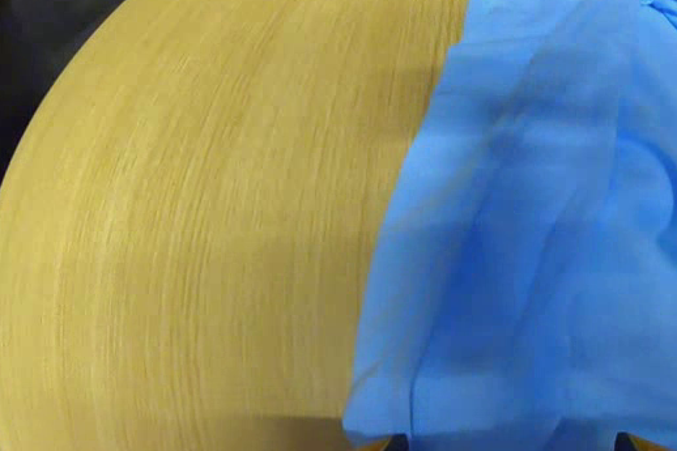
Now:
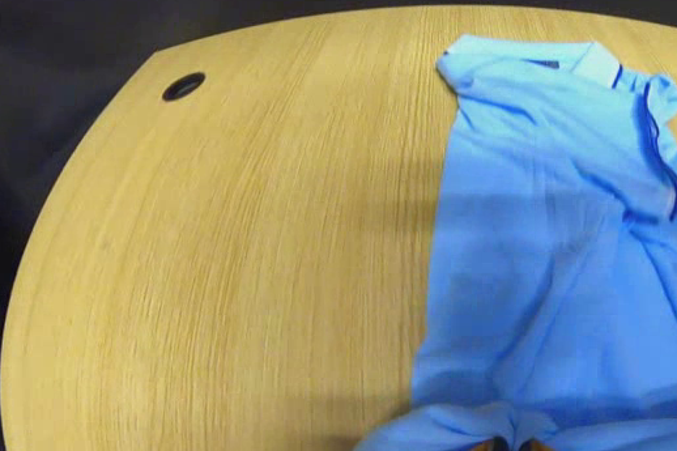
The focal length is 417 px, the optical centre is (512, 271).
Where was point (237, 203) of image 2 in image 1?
out of view
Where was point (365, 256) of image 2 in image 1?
[408, 11]
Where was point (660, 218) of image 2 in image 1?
out of view
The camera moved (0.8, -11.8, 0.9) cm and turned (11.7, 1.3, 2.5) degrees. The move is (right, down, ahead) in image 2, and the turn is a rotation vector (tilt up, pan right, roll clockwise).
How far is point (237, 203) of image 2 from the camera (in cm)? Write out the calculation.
Same point in image 1: out of view, so can't triangulate
Depth ~ 23.4 cm
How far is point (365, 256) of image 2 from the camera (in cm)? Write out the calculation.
Same point in image 1: (408, 11)
Lens distortion: too large to triangulate
Depth ~ 21.6 cm
